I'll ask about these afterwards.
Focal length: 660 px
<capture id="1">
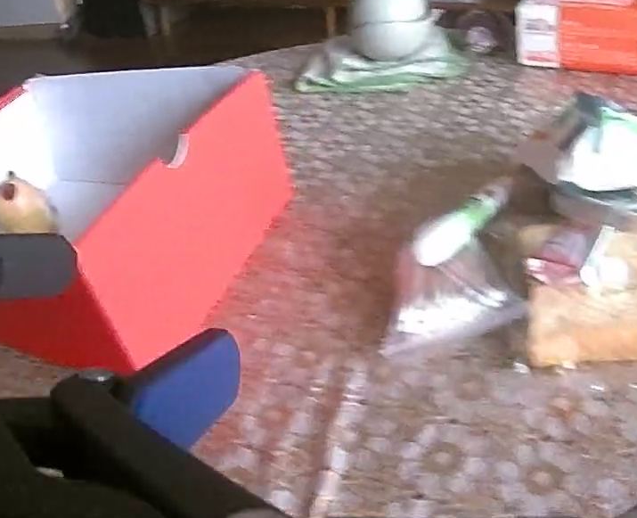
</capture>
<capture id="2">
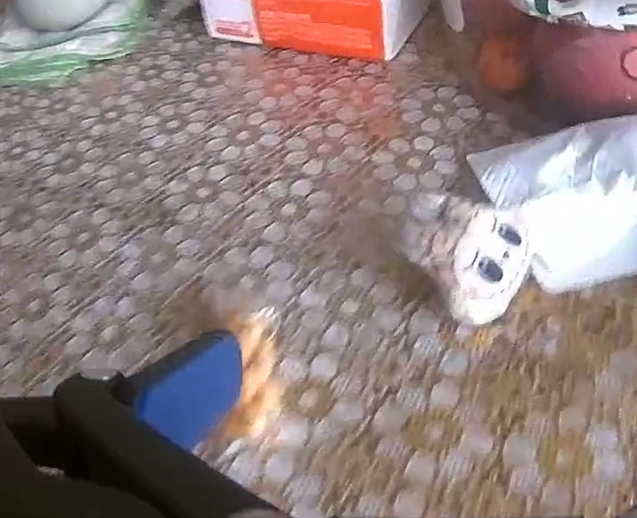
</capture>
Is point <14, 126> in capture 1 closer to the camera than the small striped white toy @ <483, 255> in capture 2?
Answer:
No.
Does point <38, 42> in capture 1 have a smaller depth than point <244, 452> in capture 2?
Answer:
No.
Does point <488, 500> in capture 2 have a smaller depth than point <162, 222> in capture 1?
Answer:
Yes.
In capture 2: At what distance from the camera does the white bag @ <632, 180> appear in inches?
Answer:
Approximately 10.7 inches.
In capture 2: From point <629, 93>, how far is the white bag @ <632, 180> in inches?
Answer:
Approximately 2.0 inches.
